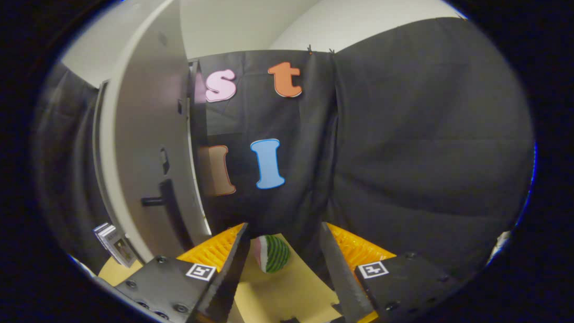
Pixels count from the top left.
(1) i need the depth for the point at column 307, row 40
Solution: Its depth is about 1105 millimeters.
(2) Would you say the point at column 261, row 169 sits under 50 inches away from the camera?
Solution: yes
